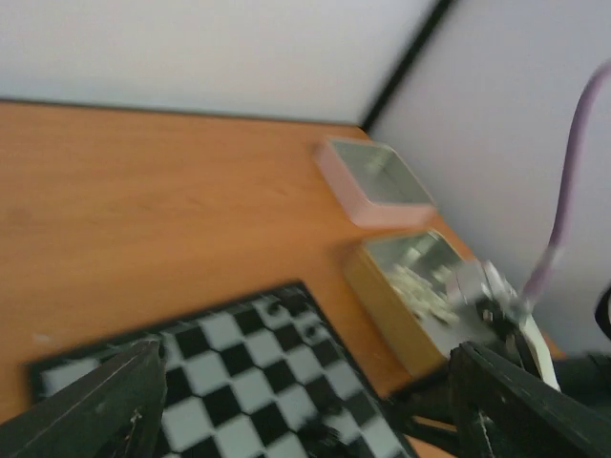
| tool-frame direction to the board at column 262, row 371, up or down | down |
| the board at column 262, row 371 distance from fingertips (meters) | 0.281 |
